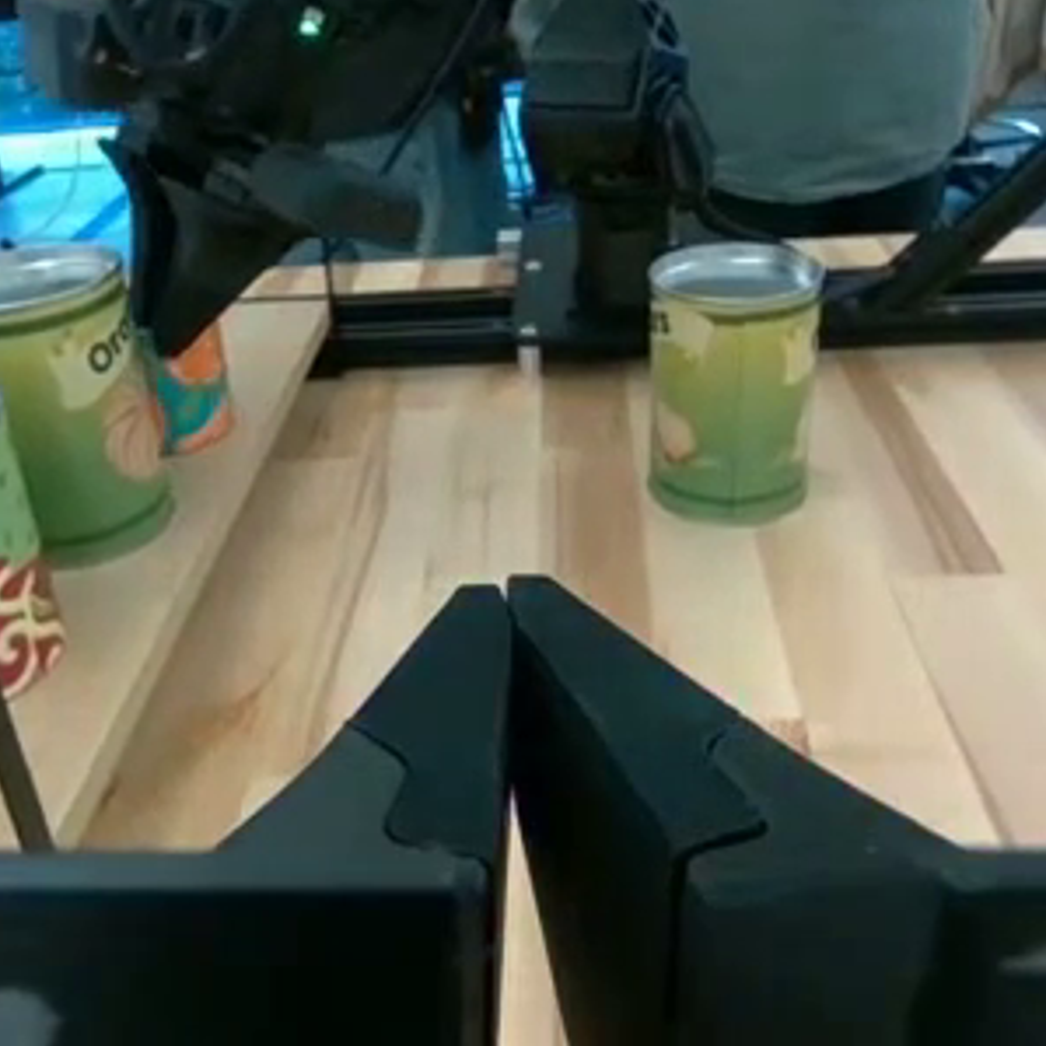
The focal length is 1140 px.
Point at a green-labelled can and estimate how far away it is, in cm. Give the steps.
Location: (736, 292)
Edge pixels: (738, 246), (738, 523)
Apparent size = 523 - 246 = 277 px
True size ≈ 11.4 cm
Depth = focal length · true size / apparent size = 1140 · 11.4 / 277 = 46.9 cm
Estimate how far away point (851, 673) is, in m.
0.38
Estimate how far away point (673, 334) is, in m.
0.45
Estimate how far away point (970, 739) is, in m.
0.35
